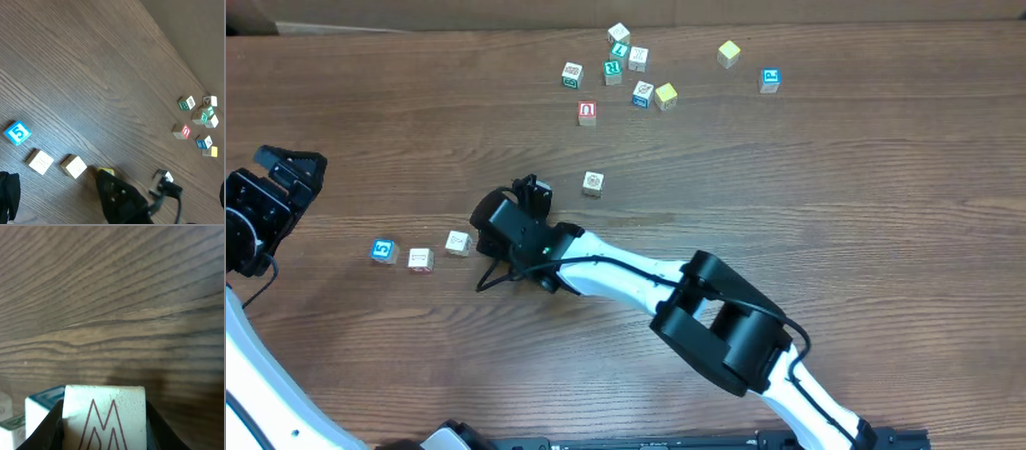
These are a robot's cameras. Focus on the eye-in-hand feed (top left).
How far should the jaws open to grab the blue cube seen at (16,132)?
3.1 centimetres

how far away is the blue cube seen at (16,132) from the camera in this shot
31.2 centimetres

